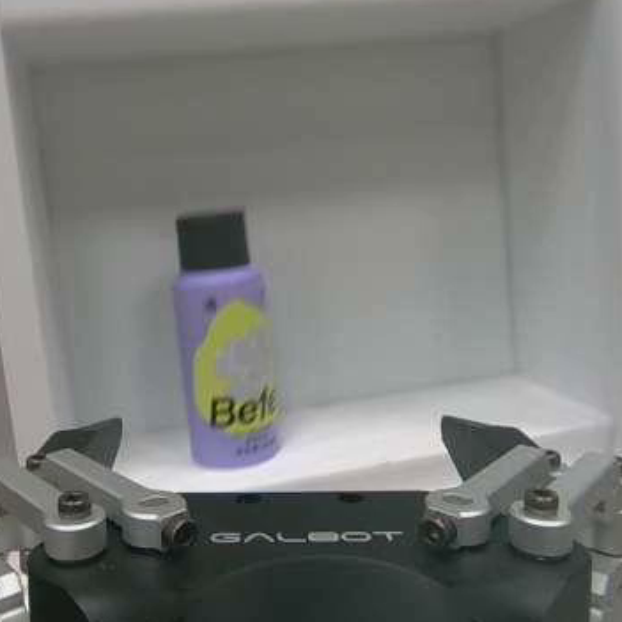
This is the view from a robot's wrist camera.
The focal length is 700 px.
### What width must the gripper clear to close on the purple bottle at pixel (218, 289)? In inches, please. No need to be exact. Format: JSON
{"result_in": 2}

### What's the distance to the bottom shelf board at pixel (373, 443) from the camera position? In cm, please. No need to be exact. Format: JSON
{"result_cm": 35}

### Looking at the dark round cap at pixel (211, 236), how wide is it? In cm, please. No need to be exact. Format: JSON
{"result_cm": 3}

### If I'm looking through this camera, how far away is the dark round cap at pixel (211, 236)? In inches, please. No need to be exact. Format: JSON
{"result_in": 13}

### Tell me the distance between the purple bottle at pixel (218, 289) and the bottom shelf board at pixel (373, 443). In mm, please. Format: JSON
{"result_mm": 112}

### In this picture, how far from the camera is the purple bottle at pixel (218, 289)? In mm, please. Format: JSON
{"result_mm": 330}

